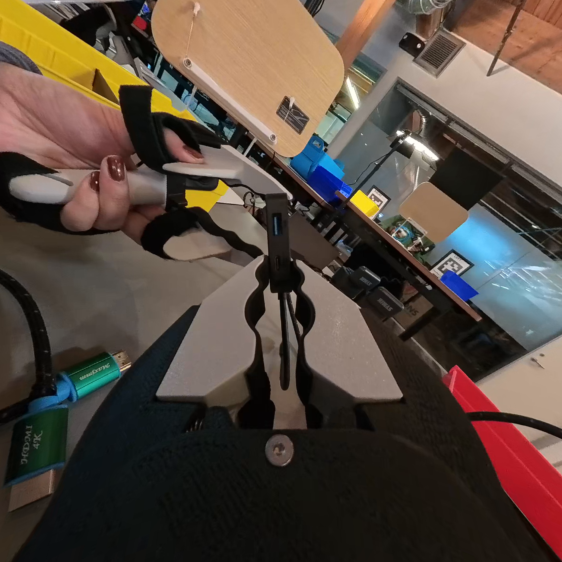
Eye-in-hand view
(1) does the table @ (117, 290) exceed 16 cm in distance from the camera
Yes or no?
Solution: yes
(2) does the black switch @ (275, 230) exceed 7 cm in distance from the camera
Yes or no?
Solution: yes
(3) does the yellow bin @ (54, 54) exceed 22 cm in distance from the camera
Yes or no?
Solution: yes
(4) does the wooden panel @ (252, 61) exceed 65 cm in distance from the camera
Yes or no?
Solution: no
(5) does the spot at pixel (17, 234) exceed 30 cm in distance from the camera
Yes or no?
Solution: no
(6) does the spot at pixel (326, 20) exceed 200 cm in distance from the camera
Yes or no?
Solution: yes
